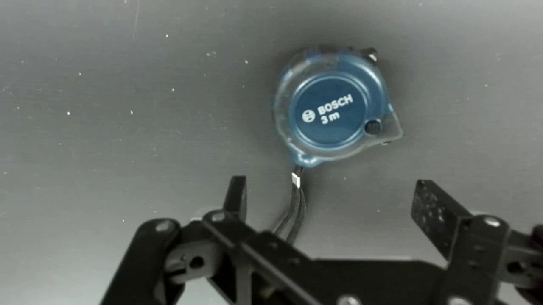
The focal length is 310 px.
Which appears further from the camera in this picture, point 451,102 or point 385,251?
point 385,251

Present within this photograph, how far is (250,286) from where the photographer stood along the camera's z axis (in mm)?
99

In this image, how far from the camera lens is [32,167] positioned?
9.08 inches

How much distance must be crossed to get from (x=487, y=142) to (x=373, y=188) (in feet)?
0.24

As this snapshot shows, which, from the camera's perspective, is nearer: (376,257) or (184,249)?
(184,249)

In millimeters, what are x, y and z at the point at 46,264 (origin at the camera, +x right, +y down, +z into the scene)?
(-198, 97, 273)

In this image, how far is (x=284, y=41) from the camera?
179 millimetres

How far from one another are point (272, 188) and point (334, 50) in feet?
0.36

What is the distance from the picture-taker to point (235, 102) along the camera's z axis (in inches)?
7.75

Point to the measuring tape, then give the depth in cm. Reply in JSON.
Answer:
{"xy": [333, 110], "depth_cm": 15.2}

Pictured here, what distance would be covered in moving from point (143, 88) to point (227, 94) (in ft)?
0.18

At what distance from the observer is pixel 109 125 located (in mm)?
211

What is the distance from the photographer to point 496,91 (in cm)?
18.2

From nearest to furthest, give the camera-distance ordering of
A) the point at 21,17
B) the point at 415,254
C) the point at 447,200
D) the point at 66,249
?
the point at 447,200
the point at 21,17
the point at 415,254
the point at 66,249

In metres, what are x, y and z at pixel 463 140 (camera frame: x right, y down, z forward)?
(0.120, -0.009, 0.196)

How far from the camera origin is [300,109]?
0.15 meters

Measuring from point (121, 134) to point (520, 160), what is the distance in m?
0.26

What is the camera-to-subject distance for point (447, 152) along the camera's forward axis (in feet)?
0.66
